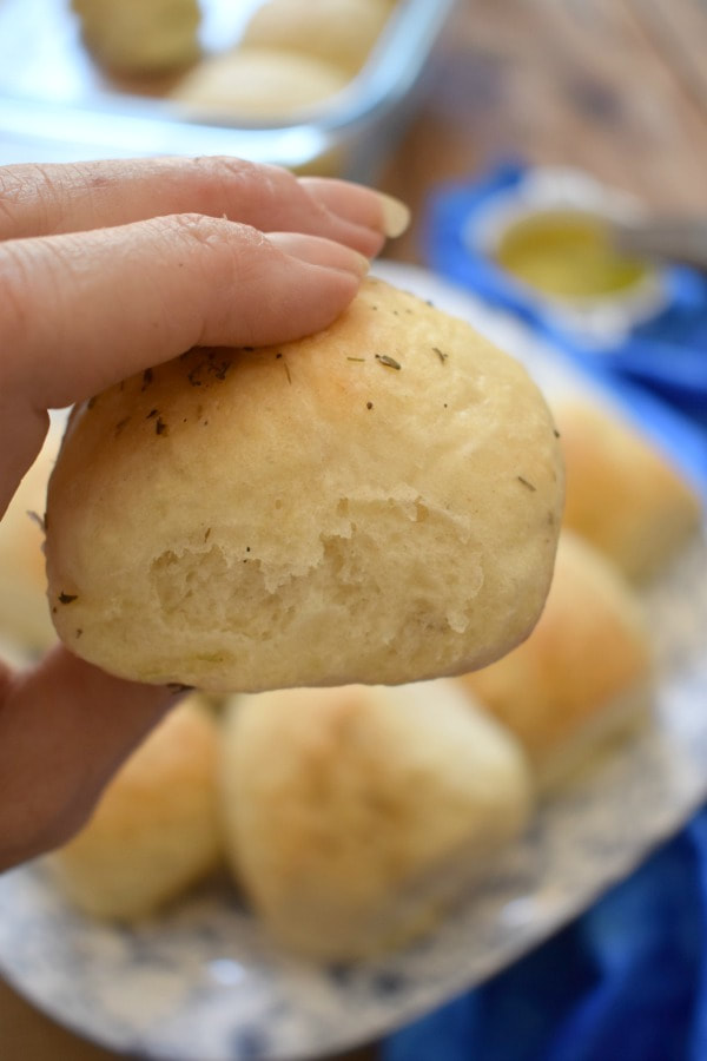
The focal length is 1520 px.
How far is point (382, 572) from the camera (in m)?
0.20
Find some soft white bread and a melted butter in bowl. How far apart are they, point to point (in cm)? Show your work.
Soft white bread: at (308, 509), depth ≈ 19.5 cm
Melted butter in bowl: at (568, 256), depth ≈ 54.9 cm
Offset in the image plane ≈ 12.7 cm
Depth offset = 54.9 - 19.5 = 35.4 cm
Distance = √(offset in the image plane² + depth offset²) = √(12.7² + 35.4²) = 37.6 cm
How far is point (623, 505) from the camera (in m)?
0.40
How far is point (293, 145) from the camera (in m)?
0.45
